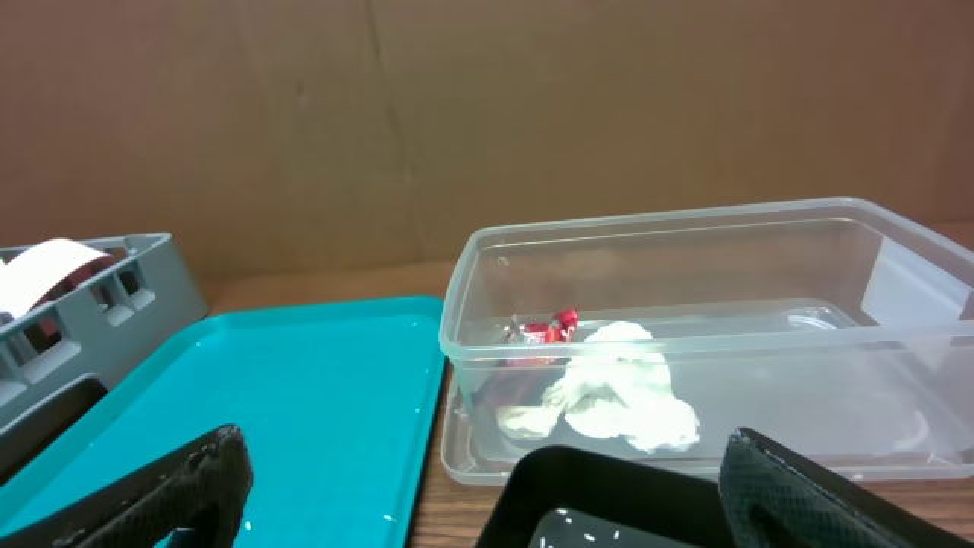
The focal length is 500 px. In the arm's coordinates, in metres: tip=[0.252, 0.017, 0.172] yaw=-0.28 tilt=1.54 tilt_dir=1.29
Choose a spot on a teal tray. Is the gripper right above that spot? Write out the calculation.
Teal tray: at (261, 398)
Going straight down, the gripper lands: below the image
Gap right in the image: about -0.218 m
Gap up in the image: about 0.263 m
Image right, in the arm's axes = (cos(yaw), sin(yaw)) = (cos(-0.28), sin(-0.28)) = (0.961, -0.276)
Image up, in the arm's axes = (-sin(yaw), cos(yaw)) = (0.276, 0.961)
Move = gap right * image right + gap up * image up = -0.218 * (0.961, -0.276) + 0.263 * (0.276, 0.961) = (-0.137, 0.313) m
New position = tip + move = (0.252, 0.017) + (-0.137, 0.313) = (0.115, 0.330) m
Length of the move = sqrt((-0.137)^2 + 0.313^2) = 0.342 m
Lined up (within 0.02 m)? 0.342 >= 0.02, so no
